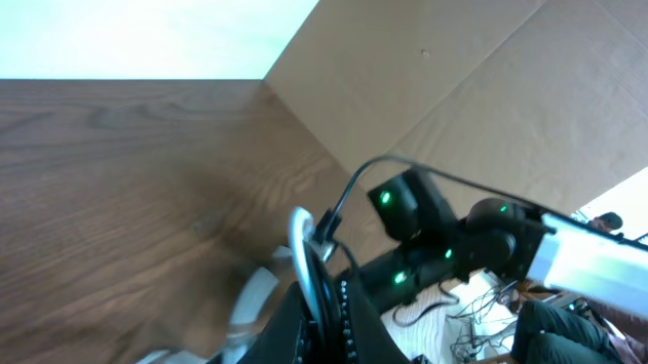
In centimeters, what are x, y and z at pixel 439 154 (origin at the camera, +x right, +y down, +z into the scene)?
(29.5, -7.1, 85.3)

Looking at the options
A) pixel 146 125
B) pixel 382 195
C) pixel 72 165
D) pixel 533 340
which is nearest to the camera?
pixel 382 195

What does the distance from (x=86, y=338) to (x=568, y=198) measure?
0.917 m

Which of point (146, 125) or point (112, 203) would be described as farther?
point (146, 125)

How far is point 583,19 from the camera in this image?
0.674 metres

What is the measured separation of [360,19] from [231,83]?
367mm

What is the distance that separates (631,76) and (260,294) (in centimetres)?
83.3

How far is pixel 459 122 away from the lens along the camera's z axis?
815 mm

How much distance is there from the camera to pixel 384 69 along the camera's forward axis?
33.52 inches

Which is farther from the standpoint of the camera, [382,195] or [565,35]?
[565,35]

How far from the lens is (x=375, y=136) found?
0.908 meters

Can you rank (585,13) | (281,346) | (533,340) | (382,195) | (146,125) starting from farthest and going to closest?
(533,340) → (585,13) → (146,125) → (382,195) → (281,346)

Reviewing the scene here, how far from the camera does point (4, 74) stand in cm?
44.8

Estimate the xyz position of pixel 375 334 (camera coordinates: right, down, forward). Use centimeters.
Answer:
(1.0, 3.0, 6.4)

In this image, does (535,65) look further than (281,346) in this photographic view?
Yes

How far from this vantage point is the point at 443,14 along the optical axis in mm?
768

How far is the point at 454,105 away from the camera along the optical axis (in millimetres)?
809

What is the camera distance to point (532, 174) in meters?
0.780

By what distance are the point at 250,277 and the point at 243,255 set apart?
0.121 ft

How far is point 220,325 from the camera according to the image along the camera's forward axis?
42.4 cm

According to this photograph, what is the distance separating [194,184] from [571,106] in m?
0.791

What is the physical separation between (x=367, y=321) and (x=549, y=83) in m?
0.852

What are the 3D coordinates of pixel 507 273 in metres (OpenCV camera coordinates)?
(0.171, 0.085, 0.307)
